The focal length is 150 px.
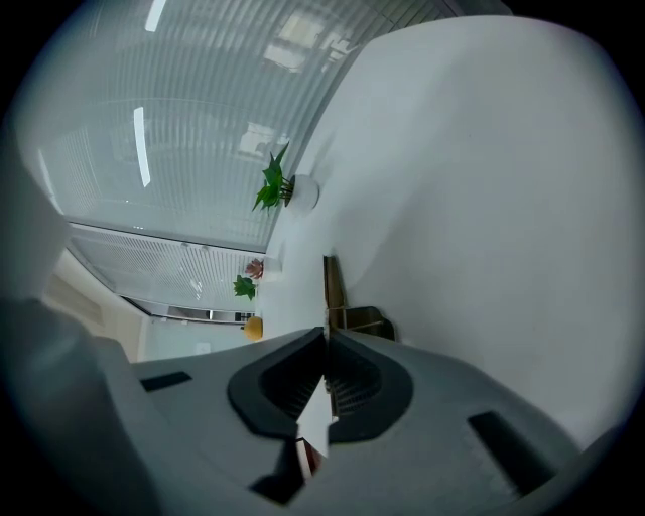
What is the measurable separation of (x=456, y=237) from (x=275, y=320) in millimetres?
423

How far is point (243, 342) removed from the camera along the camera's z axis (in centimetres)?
200.6

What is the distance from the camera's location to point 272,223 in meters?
0.570

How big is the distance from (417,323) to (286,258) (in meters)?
0.308

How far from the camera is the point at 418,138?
9.0 centimetres

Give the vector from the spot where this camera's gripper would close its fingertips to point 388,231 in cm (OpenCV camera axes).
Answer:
(5.8, -7.2, 0.7)

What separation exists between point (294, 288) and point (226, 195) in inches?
15.91

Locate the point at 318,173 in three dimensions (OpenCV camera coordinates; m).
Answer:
(-0.008, -0.145, 0.249)

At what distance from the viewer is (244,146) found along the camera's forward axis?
13.01 inches

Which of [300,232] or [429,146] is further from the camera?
[300,232]

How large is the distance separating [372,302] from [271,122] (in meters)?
0.446

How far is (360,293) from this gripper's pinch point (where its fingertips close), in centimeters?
5.2

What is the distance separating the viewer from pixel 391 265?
108 mm

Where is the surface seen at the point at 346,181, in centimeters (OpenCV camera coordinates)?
(2.8, -9.0, 17.3)

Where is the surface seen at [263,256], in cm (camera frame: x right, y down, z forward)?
(-28.5, 0.3, 69.7)

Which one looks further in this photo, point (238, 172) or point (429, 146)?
point (238, 172)

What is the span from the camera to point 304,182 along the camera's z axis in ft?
0.737

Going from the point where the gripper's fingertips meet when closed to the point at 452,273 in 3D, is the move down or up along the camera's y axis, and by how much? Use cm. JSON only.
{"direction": "up", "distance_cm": 4.3}

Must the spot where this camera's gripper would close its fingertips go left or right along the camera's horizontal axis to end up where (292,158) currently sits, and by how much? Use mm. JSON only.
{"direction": "left", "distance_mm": 80}

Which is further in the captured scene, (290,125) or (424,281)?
(290,125)

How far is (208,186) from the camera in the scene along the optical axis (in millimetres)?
394

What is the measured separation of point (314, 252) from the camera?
22.5 centimetres

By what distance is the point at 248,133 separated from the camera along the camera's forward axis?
1.003ft

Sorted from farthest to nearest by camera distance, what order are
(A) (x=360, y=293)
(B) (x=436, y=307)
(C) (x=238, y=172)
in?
(C) (x=238, y=172), (A) (x=360, y=293), (B) (x=436, y=307)

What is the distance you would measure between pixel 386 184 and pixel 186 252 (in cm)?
84.5

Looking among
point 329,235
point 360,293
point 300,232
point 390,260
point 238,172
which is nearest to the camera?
point 390,260

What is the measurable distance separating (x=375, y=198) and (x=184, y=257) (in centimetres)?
88.9
